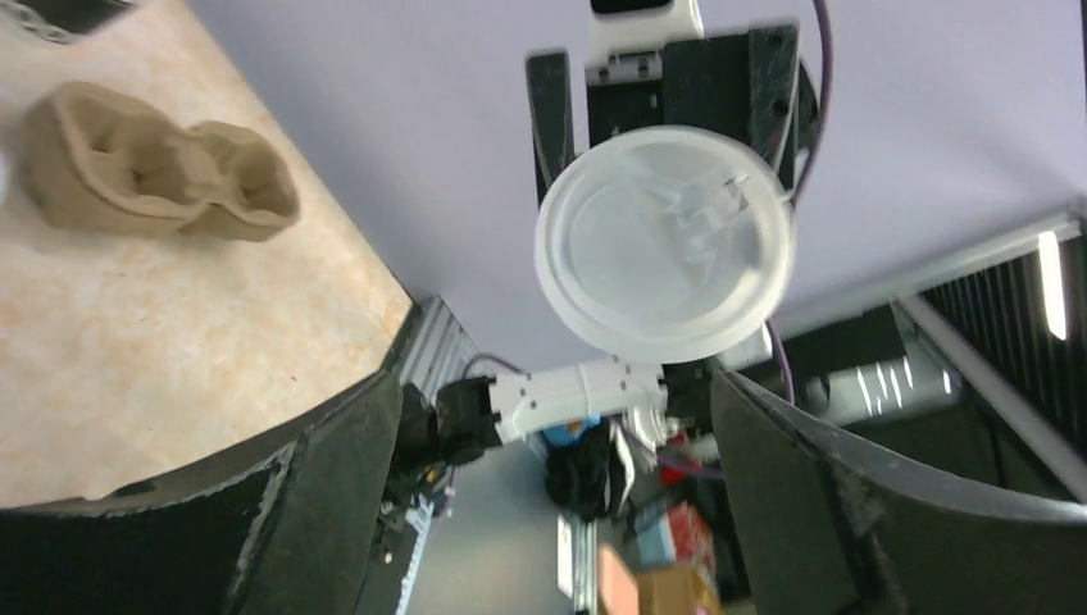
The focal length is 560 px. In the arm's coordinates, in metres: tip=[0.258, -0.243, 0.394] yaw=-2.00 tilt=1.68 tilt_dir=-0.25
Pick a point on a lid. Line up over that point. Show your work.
Lid: pixel (665, 212)
Spot straight below the gripper: left of the image
Gap right in the image ≈ 0.010 m
Gap up in the image ≈ 0.071 m
Image right, in the arm's axes = (cos(yaw), sin(yaw)) = (cos(-2.00), sin(-2.00)) = (-0.416, -0.909)
Image up, in the arm's axes = (-sin(yaw), cos(yaw)) = (0.909, -0.416)
Move = gap right × image right + gap up × image up = 0.010 × (-0.416, -0.909) + 0.071 × (0.909, -0.416) = (0.060, -0.039) m
Goal = tip + move = (0.258, -0.243) + (0.060, -0.039) = (0.318, -0.282) m
Distance to move = √(0.060² + (-0.039)²) = 0.072 m
Lined up to begin with (within 0.02 m)? 0.072 ≥ 0.02, so no
